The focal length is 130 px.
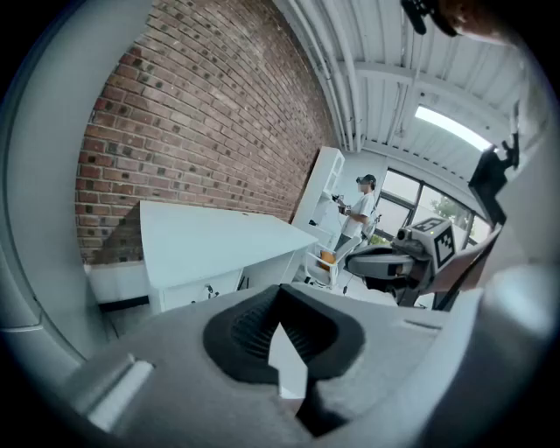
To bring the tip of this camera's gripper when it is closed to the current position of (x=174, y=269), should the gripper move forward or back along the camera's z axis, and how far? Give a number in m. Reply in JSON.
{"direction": "forward", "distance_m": 0.157}

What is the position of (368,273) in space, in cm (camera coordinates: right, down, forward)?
(13.3, 7.7, 17.0)

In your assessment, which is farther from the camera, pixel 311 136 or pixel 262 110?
pixel 311 136

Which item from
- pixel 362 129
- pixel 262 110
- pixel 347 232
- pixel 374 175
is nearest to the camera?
pixel 262 110

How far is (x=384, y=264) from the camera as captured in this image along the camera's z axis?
156 millimetres

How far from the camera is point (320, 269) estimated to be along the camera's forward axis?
1.276 meters

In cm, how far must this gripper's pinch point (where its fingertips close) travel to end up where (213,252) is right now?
39.3

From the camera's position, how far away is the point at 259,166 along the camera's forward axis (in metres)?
1.084

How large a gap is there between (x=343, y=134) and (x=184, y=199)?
279.1 cm

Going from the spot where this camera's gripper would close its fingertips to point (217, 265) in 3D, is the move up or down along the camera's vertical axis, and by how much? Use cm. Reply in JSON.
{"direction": "down", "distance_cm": 7.7}

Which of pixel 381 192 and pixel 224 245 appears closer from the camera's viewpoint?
pixel 224 245

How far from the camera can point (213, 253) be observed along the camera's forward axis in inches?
16.22

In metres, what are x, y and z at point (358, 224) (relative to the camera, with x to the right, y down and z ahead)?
(0.972, 0.025, 1.510)

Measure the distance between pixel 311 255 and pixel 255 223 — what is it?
25.11 inches

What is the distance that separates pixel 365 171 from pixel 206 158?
3249mm

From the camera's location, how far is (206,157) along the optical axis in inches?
27.43

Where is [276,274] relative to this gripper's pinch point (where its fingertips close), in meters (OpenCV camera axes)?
(-0.045, 0.373, 0.927)

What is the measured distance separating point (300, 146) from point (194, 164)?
3.975 ft

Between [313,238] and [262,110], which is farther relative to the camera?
[313,238]

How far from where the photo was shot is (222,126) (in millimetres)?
677

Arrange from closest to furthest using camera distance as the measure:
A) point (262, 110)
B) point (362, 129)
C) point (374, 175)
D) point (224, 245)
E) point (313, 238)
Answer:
point (224, 245)
point (262, 110)
point (313, 238)
point (362, 129)
point (374, 175)

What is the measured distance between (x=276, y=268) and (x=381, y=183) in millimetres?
3073

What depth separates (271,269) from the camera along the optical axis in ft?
3.458

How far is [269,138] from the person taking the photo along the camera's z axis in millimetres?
1021

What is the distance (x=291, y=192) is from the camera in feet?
5.694

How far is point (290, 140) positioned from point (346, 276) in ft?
8.527

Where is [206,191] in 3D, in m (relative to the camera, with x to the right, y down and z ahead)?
(-0.494, -0.208, 0.796)
